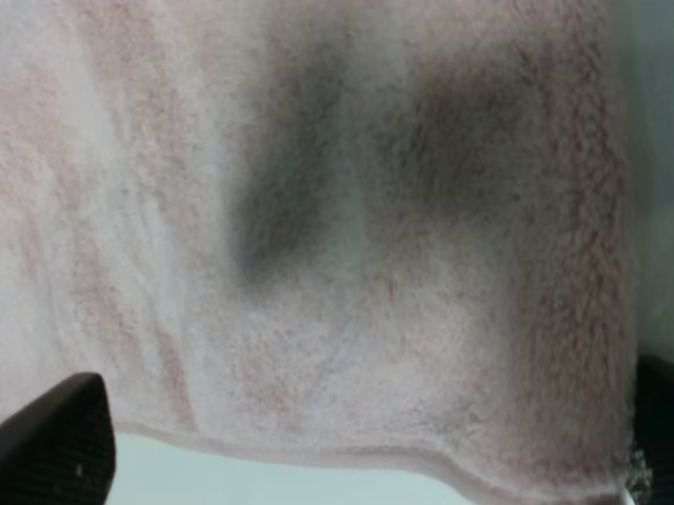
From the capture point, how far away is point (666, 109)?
0.317 feet

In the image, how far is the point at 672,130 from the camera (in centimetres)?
9.7

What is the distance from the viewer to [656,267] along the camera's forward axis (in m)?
0.104

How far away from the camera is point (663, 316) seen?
10.6 centimetres
